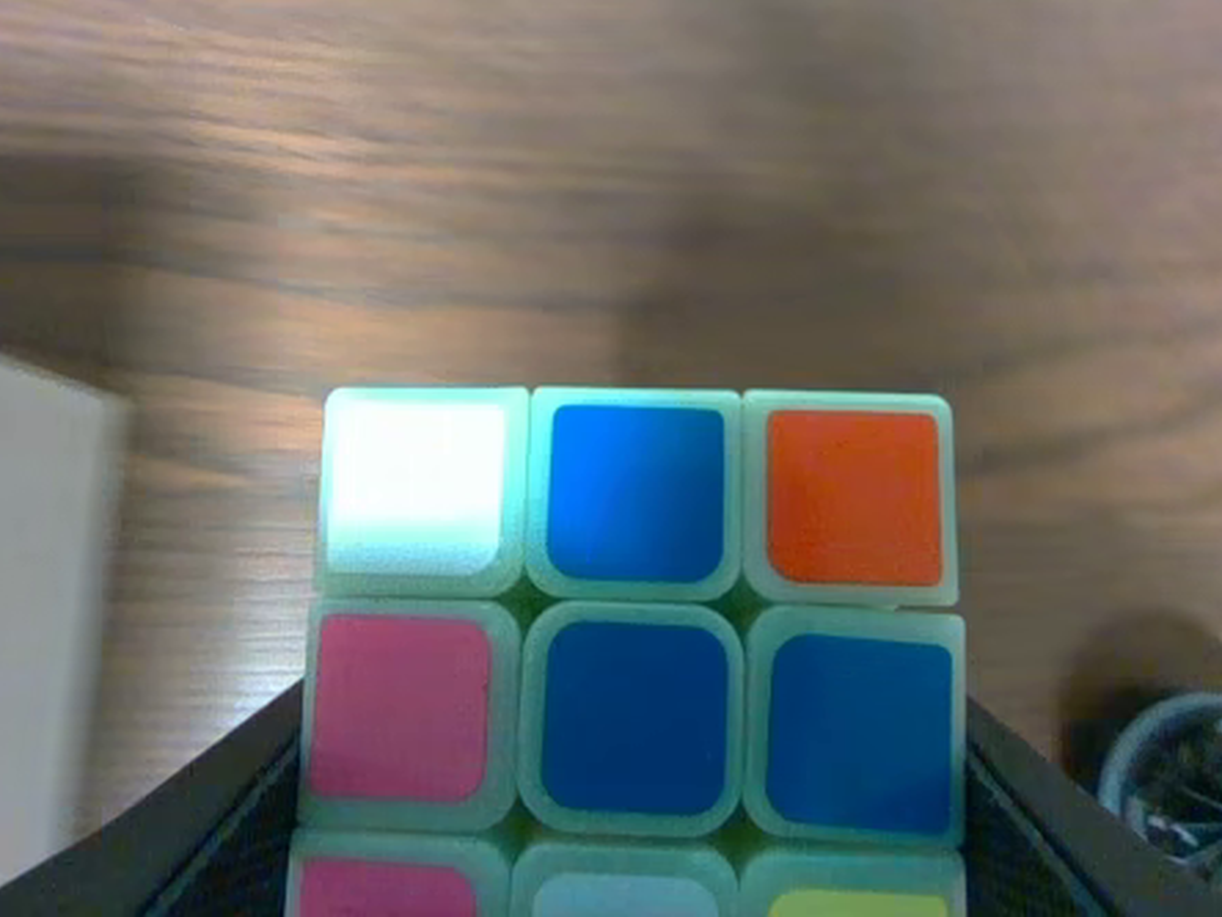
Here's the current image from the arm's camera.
Width of the cube at (634, 461) please. (Unit: m) Digits only.
0.017

Looking at this photo, what's the depth of the cube at (634, 461)? (Unit: m) Digits only.
0.075

